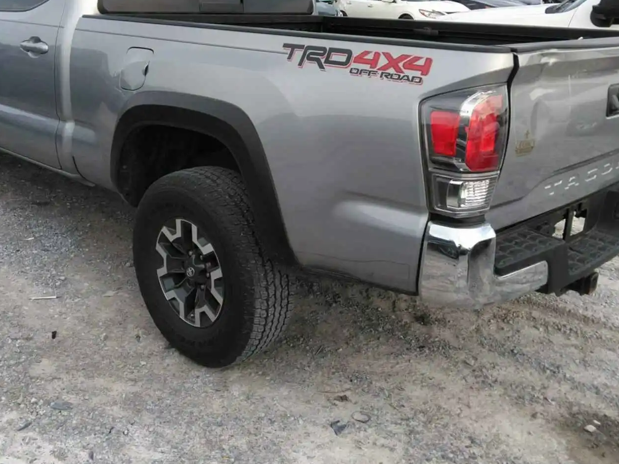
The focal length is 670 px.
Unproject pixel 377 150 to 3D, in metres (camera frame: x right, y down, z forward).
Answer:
(0.22, -0.27, 2.20)

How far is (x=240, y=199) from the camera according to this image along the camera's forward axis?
8.83 feet

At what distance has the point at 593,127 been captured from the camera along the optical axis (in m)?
2.54

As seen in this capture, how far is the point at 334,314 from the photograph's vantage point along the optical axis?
3.58m

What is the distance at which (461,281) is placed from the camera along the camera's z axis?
85.8 inches

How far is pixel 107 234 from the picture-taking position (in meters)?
4.44

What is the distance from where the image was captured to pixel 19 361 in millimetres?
3034

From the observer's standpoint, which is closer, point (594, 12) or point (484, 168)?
point (484, 168)

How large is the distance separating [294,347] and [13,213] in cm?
261

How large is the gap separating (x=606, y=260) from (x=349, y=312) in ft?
4.39

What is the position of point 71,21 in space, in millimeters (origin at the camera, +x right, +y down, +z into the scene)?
(-1215, -1076, 3316)

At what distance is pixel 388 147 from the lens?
2.17 meters

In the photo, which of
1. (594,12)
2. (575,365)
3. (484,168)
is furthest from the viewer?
(594,12)

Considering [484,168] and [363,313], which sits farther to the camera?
[363,313]

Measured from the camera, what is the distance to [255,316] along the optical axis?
2.69m

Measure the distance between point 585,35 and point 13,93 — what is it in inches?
125

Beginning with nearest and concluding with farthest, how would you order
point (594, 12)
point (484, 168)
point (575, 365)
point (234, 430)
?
1. point (484, 168)
2. point (234, 430)
3. point (575, 365)
4. point (594, 12)

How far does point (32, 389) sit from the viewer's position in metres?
2.85

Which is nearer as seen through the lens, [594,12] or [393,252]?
[393,252]

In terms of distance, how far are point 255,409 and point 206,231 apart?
2.48 feet

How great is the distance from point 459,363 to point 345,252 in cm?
108

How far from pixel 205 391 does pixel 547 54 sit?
1.88 meters

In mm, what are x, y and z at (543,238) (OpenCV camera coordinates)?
(831, 22, 2450)
